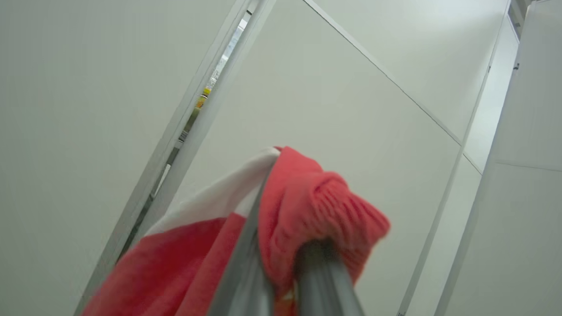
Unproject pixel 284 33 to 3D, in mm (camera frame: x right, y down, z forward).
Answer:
(8, -304, 578)

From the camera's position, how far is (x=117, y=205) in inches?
19.04

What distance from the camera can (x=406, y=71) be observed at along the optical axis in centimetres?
74.4

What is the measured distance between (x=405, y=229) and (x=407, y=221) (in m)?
0.030

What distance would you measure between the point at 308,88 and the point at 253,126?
0.180 meters

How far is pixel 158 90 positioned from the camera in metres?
0.492

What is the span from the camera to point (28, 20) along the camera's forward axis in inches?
15.24

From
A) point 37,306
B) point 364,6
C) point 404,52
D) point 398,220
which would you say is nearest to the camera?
point 37,306

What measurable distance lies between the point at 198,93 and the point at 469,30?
1056 millimetres

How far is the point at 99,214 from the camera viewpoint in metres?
0.471

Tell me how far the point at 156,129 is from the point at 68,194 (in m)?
0.196

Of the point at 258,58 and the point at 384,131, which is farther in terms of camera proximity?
the point at 384,131

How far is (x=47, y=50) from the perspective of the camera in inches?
15.96

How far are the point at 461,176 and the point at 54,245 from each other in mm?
1283

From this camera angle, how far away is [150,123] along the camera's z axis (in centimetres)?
49.3

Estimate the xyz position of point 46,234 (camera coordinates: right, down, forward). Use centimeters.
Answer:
(-43.3, 14.2, 43.5)

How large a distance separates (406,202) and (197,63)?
813mm

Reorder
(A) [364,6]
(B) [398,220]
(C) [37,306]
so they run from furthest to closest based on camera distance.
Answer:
1. (B) [398,220]
2. (A) [364,6]
3. (C) [37,306]

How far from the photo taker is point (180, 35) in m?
0.494

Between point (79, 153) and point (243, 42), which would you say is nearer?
point (79, 153)

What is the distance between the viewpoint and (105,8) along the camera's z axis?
43.4cm

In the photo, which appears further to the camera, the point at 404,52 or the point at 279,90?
the point at 404,52

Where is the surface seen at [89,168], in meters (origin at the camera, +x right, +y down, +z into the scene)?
(-0.363, 0.020, 0.456)
